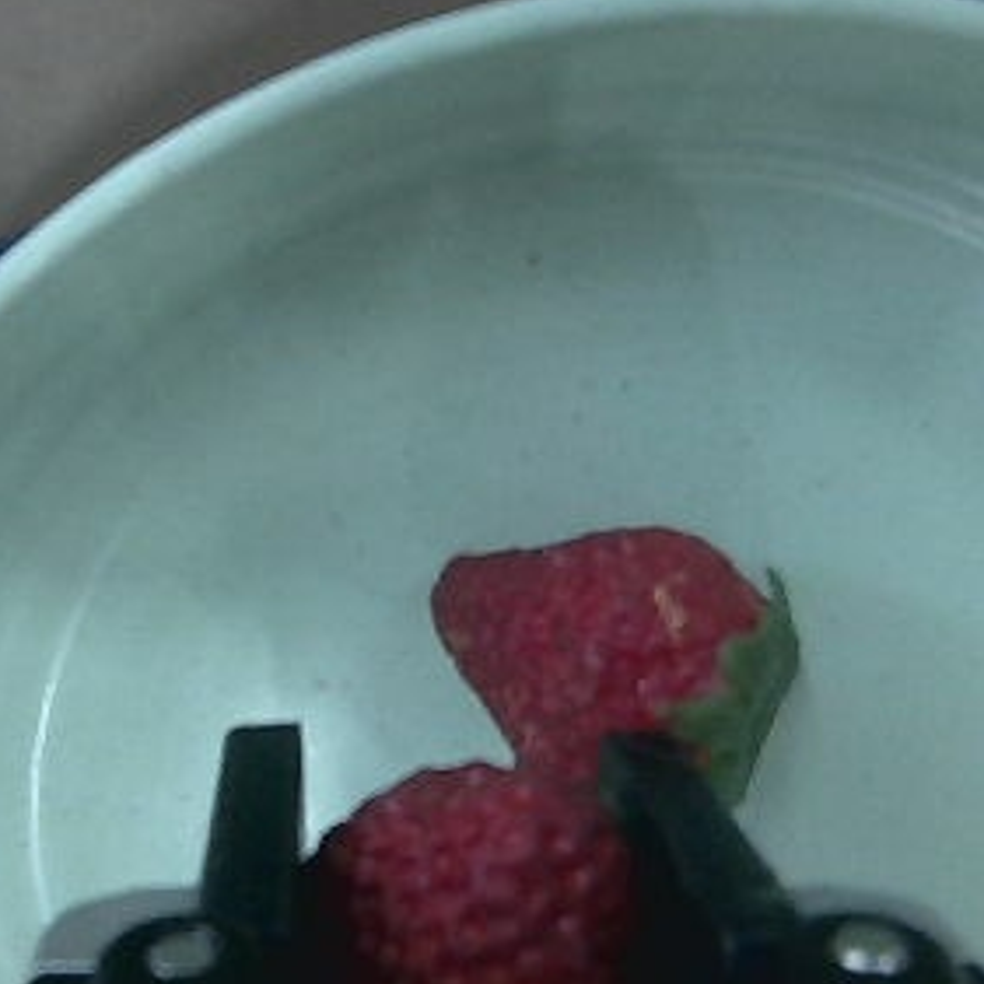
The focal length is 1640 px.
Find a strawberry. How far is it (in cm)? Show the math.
Position in the image: (635, 628)
Edges: (438, 634), (793, 675)
Span in the image = √((793 - 438)² + (675 - 634)²) = 357 px
Physical span ≈ 3.7 cm
Distance from the camera = focal length × physical span / span in the image = 1640 × 3.7 / 357 = 17.0 cm
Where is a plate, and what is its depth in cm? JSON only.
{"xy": [905, 288], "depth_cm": 16.6}
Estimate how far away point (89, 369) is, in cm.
15.7
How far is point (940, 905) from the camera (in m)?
0.134
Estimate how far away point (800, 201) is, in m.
0.160
